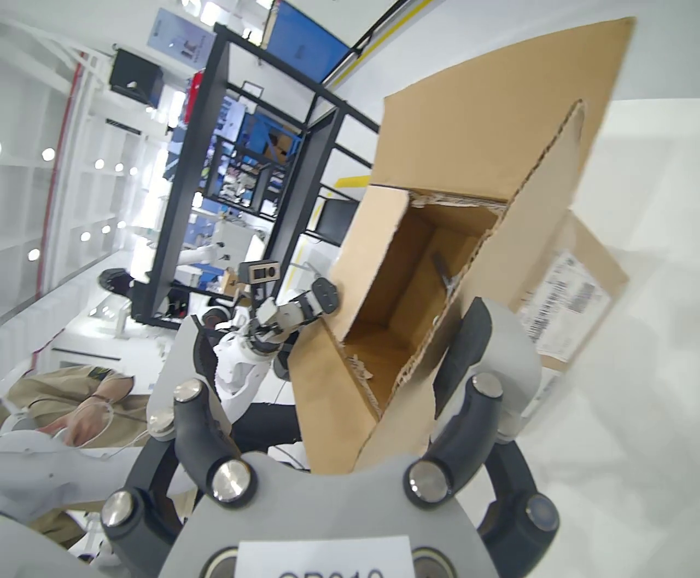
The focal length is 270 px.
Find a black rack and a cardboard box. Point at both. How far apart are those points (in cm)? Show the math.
Black rack: pixel (190, 169), depth ~ 69.1 cm
Cardboard box: pixel (395, 346), depth ~ 45.6 cm
Gap in the image plane ~ 64.9 cm
Depth gap = 69.1 - 45.6 = 23.5 cm
Distance = sqrt(gap in the image plane**2 + depth gap**2) = sqrt(64.9**2 + 23.5**2) = 69.0 cm
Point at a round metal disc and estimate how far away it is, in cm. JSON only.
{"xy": [232, 478], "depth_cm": 5.9}
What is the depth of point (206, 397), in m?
0.080
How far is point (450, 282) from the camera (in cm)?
41.3
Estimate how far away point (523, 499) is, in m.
0.067
